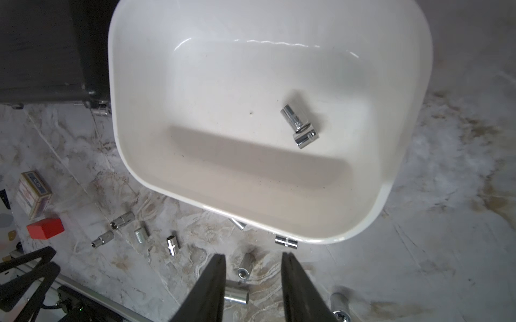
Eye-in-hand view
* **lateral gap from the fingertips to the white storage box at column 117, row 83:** 132 millimetres to the left
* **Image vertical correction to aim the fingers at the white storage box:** up
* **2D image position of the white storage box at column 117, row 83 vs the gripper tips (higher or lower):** higher
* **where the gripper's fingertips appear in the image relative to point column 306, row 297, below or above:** above
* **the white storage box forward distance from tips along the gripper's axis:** 120 millimetres
